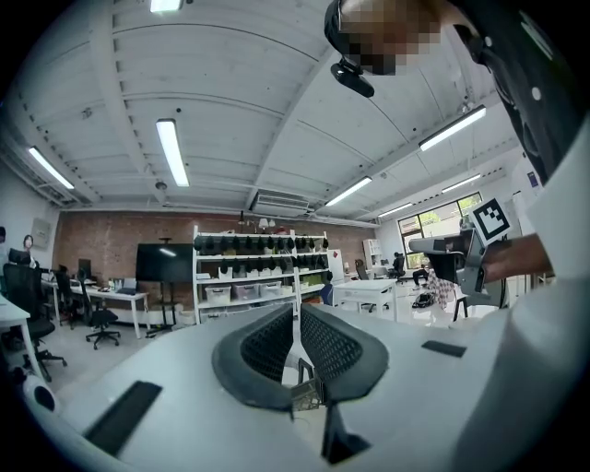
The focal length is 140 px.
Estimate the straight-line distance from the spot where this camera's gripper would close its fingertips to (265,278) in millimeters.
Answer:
2816

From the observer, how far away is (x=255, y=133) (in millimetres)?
1617

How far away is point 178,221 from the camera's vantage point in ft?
8.847

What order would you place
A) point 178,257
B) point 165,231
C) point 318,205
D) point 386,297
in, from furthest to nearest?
point 318,205, point 165,231, point 178,257, point 386,297

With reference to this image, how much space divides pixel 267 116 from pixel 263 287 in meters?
2.788

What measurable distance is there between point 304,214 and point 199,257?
2.891 metres

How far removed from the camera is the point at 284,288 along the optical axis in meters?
2.858

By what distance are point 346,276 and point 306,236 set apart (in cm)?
193.6

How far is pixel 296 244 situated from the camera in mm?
3222

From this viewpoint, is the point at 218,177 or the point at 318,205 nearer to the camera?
the point at 218,177

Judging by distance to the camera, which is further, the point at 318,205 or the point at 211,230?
the point at 318,205

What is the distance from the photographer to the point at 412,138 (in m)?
1.660

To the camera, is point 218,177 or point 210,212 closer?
point 218,177

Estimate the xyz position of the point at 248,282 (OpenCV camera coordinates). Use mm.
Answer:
(-975, 949, 2698)

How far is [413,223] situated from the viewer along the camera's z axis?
4545mm

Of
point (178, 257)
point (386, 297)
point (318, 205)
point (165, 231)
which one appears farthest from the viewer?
point (318, 205)

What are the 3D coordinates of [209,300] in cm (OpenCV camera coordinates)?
(-146.9, 110.3, 203.4)

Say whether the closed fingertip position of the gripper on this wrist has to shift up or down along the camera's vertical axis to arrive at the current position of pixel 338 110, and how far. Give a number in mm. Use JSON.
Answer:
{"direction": "up", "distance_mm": 1632}

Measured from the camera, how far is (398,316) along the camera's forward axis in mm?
2050

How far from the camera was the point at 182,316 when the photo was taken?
6.533 feet

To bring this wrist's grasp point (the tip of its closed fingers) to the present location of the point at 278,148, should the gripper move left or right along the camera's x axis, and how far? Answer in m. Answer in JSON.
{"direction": "left", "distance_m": 0.246}

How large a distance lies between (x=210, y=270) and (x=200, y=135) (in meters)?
2.497

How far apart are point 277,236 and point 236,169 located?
158.8cm

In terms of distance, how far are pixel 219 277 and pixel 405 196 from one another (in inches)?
198.54

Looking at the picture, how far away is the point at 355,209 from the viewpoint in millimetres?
4638

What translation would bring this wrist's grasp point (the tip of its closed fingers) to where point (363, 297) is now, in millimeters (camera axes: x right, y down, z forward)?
(1003, 864, 1772)

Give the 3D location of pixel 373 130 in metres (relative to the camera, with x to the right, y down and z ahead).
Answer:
(1.152, -1.576, 1.627)
